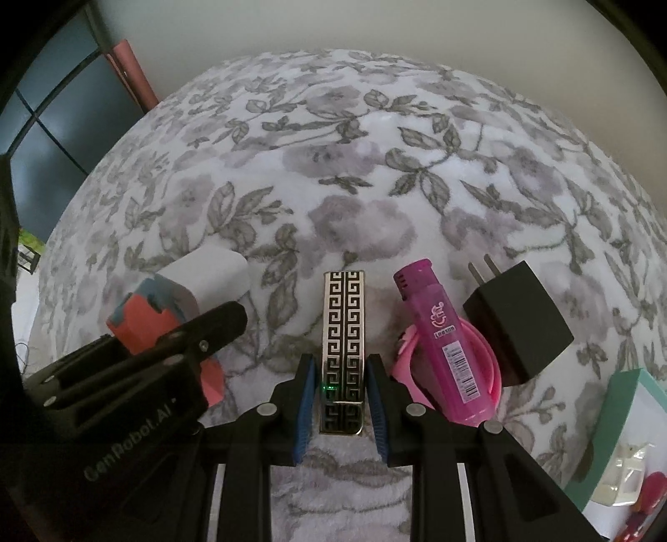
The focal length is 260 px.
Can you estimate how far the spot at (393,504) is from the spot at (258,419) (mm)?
93

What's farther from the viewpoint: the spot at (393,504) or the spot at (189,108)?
spot at (189,108)

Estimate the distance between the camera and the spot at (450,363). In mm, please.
97

